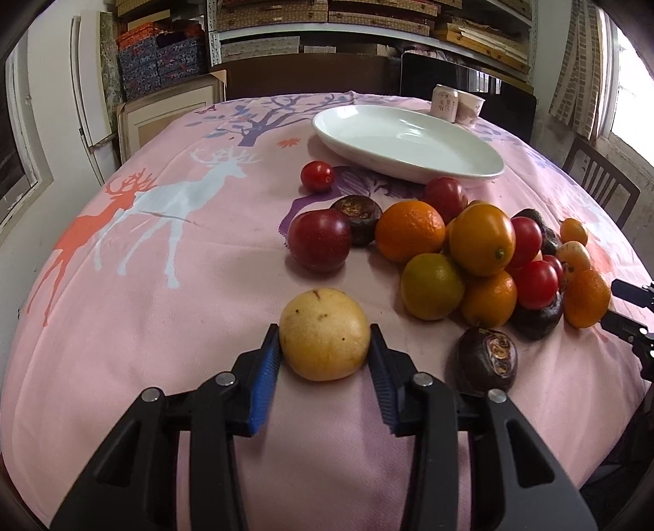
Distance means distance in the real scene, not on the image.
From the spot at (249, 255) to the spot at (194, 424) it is 5 inches.
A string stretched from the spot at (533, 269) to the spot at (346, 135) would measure 11 inches.
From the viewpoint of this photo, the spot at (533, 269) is 4 inches away.
